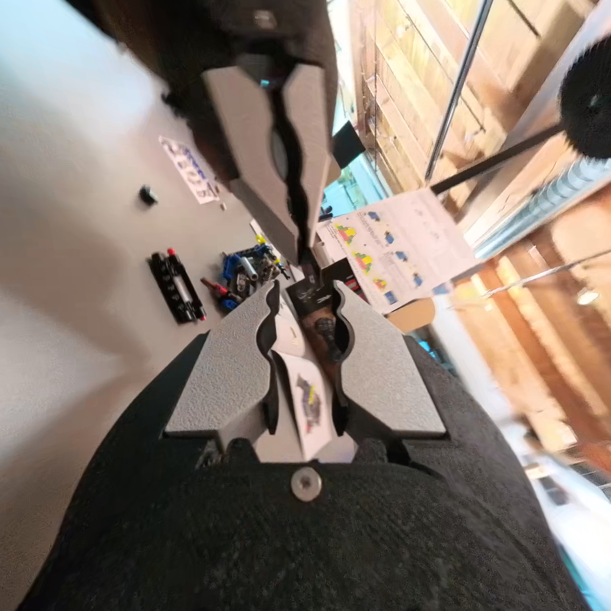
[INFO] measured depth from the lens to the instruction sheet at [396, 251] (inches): 26
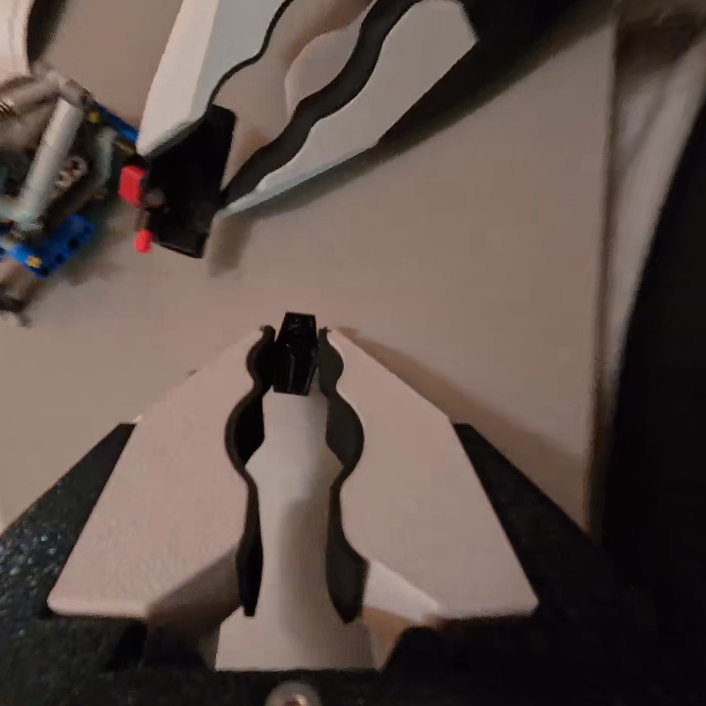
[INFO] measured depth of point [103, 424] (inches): 7
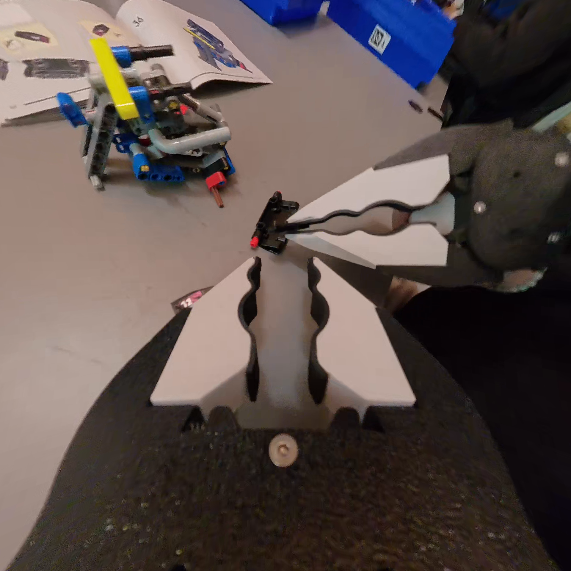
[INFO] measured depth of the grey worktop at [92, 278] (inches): 5
